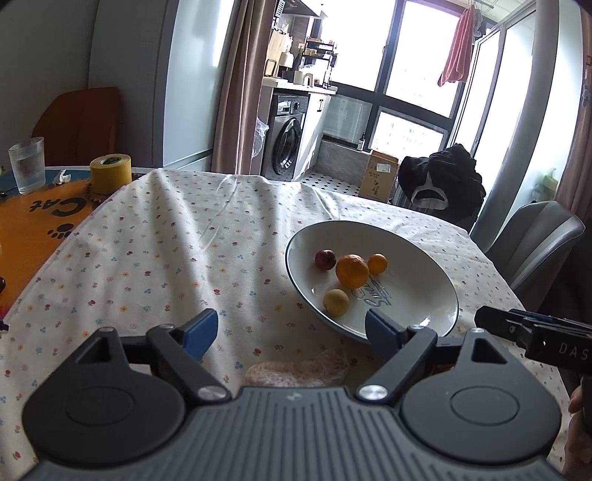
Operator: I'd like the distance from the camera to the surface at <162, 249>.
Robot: Approximately 30.3 centimetres
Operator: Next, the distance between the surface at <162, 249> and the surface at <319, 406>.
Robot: Approximately 29.7 centimetres
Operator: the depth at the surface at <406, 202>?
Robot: Approximately 124.7 centimetres
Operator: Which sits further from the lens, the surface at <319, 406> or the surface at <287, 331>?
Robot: The surface at <287, 331>
